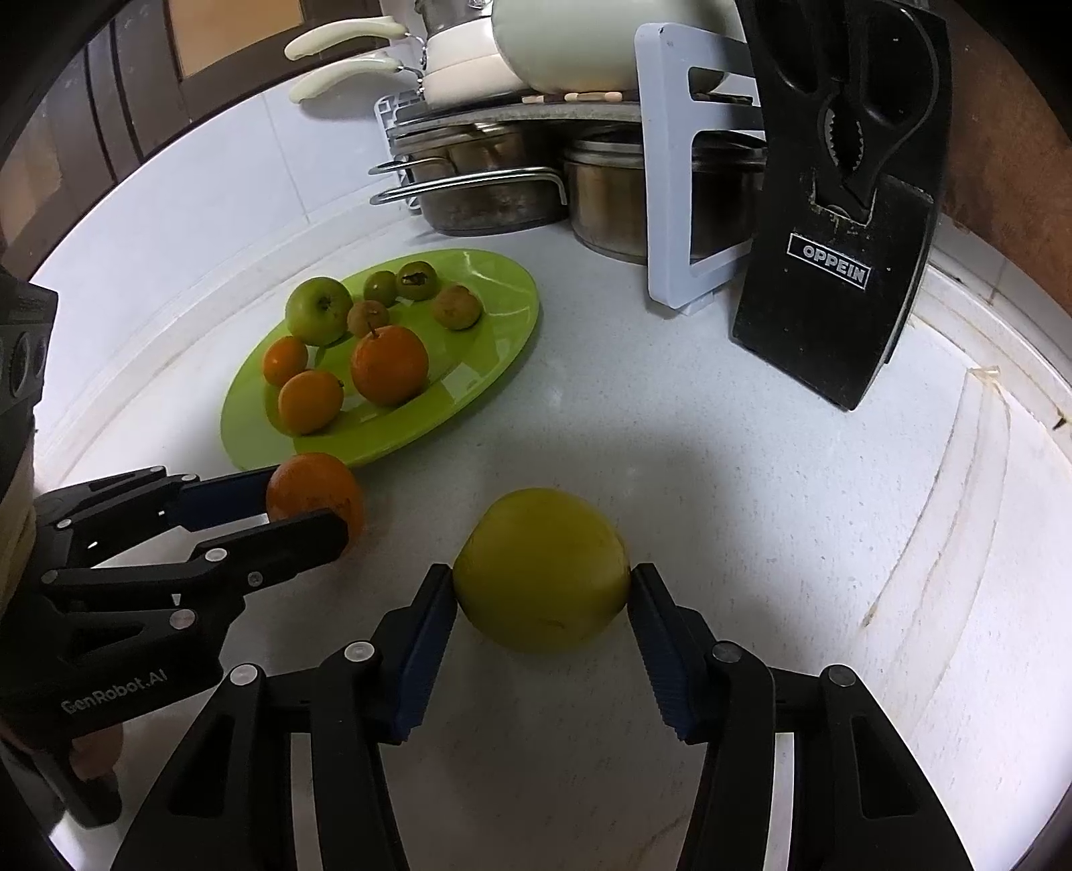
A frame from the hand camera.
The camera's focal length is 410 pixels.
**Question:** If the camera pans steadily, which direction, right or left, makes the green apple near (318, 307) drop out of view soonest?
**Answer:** right

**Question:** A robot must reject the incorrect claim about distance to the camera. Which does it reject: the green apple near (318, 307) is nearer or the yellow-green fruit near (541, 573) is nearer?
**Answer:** the green apple is nearer

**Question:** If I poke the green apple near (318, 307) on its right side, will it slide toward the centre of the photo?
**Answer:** no

